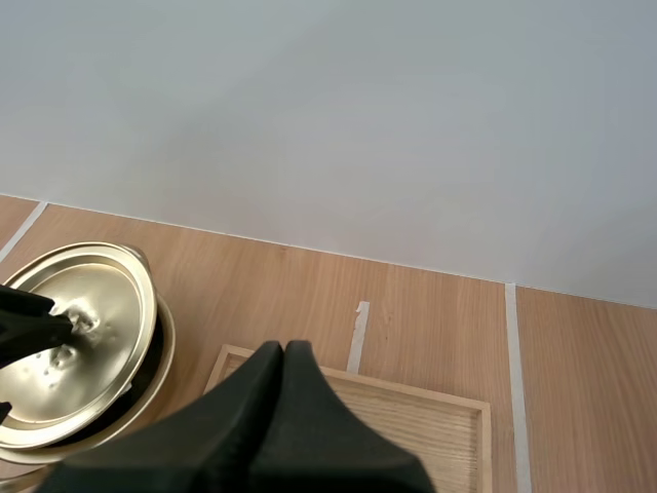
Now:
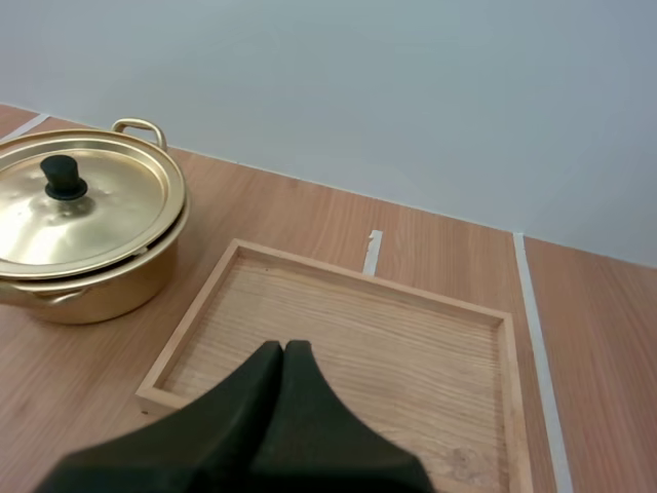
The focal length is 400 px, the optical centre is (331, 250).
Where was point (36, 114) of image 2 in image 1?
[36, 203]
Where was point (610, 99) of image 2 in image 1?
[592, 178]
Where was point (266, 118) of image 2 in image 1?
[244, 200]
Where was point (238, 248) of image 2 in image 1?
[228, 354]
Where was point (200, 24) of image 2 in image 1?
[161, 130]
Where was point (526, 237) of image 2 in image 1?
[518, 288]
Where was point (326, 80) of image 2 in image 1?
[294, 171]
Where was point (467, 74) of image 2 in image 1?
[436, 162]
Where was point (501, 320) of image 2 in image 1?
[479, 411]
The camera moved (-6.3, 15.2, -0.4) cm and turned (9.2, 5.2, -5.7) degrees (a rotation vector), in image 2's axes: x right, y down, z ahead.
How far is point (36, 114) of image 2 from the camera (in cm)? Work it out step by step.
Same point in image 1: (36, 203)
Lens distortion: small
Without the rotation = (36, 203) rotated by (-9.2, -5.2, 5.7) degrees = (-17, 234)
Disparity in y = 234 - 114 = 120 px
Pixels from centre = 234 - 250 = -16 px
Depth = (focal length × move down - pixels from centre × move ahead) / disparity = (400 × 15.2 - (-16) × (-0.4)) / 120 = (6080 - 6.4) / 120 = 6073.6 / 120 = 50.6 cm
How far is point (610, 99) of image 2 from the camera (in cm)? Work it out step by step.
Same point in image 1: (592, 178)
Lens distortion: small
Without the rotation = (592, 178) rotated by (-9.2, -5.2, 5.7) degrees = (543, 268)
Disparity in y = 268 - 99 = 169 px
Pixels from centre = 268 - 250 = 18 px
Depth = (focal length × move down - pixels from centre × move ahead) / disparity = (400 × 15.2 - 18 × (-0.4)) / 169 = (6080 - (-7.2)) / 169 = 6087.2 / 169 = 36.0 cm
